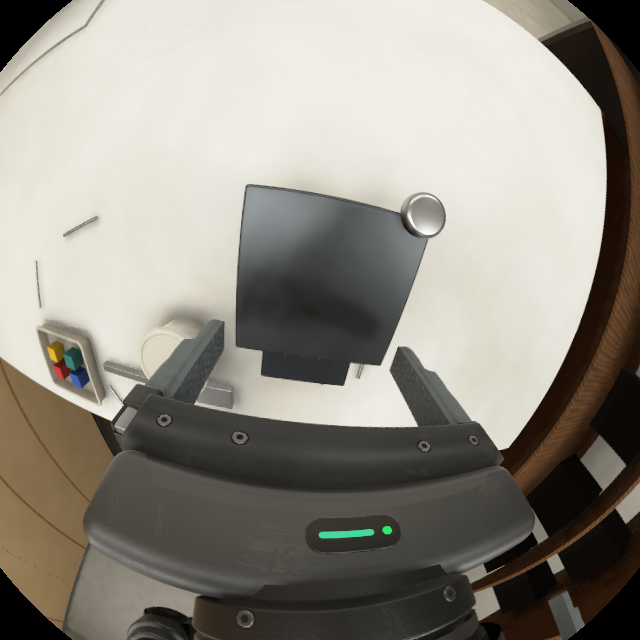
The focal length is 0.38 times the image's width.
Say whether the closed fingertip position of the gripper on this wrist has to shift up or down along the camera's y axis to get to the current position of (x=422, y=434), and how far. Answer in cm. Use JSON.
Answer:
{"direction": "down", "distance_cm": 1.7}

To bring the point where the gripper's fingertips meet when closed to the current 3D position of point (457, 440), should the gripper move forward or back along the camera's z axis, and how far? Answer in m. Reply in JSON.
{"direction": "back", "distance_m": 0.090}

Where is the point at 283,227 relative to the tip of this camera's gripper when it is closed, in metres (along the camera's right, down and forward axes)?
(-0.017, -0.073, -0.014)

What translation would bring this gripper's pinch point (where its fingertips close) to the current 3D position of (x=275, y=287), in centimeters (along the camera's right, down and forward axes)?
(-2.4, -3.9, 0.6)

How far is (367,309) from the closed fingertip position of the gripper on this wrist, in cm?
4.9

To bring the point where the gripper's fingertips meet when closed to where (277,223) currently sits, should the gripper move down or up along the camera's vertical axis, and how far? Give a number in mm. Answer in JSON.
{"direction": "up", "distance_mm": 75}

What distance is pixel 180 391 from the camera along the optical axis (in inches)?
3.21

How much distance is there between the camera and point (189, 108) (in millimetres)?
176

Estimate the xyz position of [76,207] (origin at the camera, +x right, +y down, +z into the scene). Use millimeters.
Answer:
(-351, -162, 197)

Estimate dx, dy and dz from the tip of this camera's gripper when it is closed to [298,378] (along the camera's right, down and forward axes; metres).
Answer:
(-0.015, 0.036, 0.069)

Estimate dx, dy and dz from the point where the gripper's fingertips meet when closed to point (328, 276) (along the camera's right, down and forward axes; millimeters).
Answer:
(11, -46, 4)

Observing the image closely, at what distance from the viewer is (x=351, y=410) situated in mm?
344

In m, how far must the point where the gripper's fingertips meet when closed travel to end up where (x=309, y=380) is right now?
0.08

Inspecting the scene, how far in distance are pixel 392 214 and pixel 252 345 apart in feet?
0.45

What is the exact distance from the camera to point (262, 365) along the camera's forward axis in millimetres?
213

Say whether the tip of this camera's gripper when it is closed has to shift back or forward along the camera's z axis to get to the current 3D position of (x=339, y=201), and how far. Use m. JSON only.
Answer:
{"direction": "back", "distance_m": 0.021}

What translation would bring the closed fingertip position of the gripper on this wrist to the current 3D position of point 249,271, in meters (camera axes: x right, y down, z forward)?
(-0.041, -0.049, 0.000)

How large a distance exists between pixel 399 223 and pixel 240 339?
0.14 m

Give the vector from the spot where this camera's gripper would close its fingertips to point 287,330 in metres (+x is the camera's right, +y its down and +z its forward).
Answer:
(-0.019, -0.010, 0.024)

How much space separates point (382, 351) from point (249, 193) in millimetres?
149
